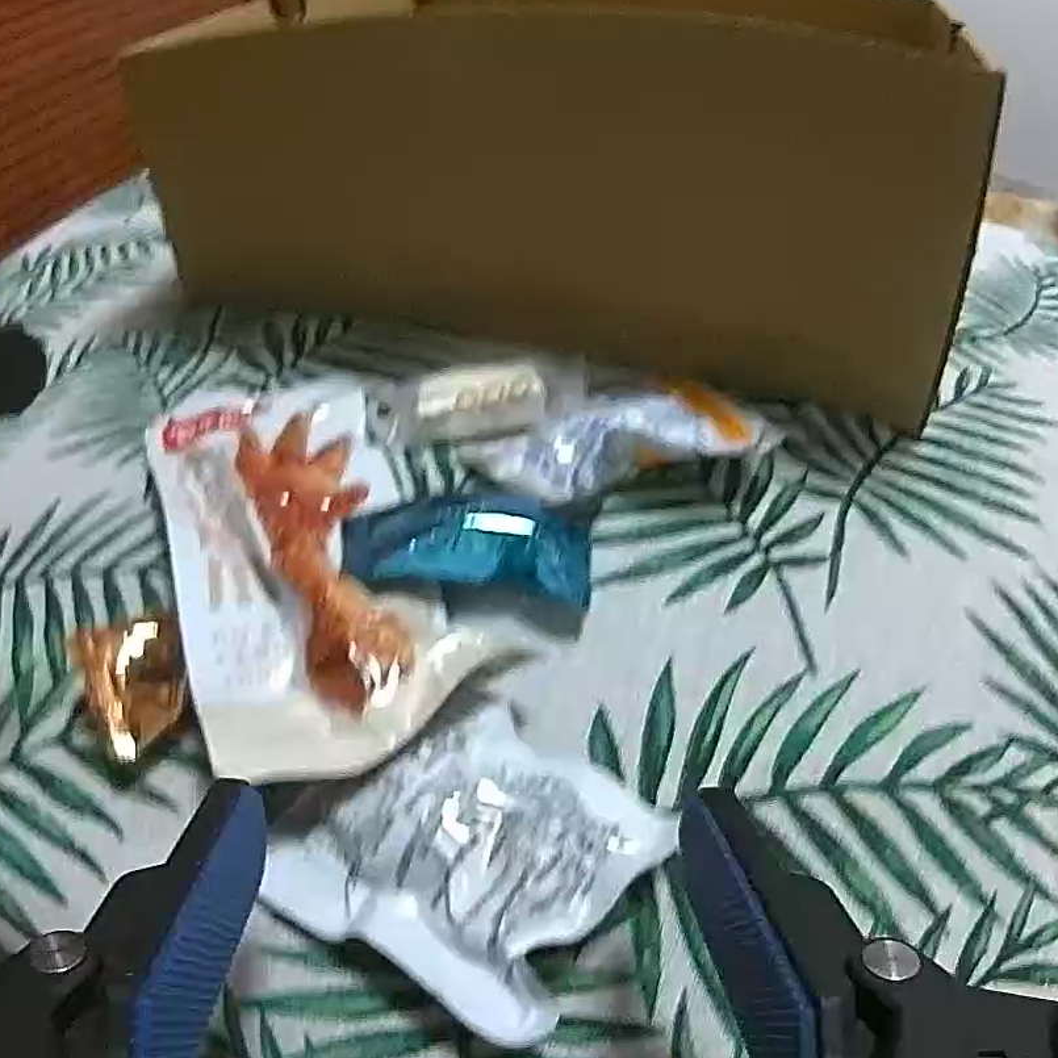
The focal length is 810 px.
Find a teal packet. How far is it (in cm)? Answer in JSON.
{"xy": [452, 540], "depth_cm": 19.1}
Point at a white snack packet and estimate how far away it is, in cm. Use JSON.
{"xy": [475, 854], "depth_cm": 13.9}
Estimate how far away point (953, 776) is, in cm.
15.6
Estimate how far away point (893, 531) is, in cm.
20.7
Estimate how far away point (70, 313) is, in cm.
35.4
